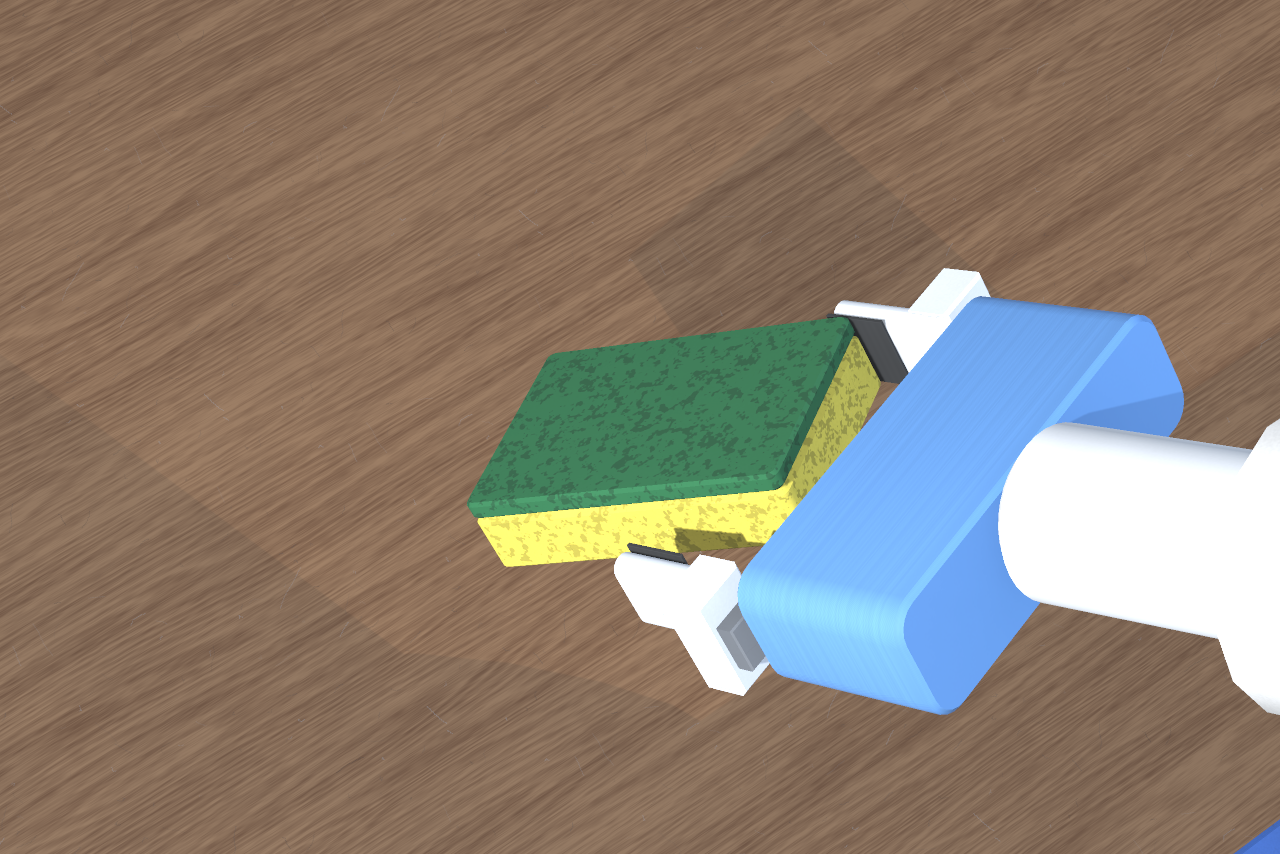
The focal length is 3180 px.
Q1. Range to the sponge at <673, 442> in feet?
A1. 2.9 ft

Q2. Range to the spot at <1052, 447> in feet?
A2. 2.6 ft

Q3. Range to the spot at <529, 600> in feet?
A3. 6.6 ft

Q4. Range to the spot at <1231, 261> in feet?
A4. 7.2 ft

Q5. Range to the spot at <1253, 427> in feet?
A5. 7.1 ft

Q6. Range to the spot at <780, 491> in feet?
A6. 2.8 ft

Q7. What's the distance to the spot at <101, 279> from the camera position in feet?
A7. 6.8 ft

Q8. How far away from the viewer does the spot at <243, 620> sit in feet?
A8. 6.5 ft

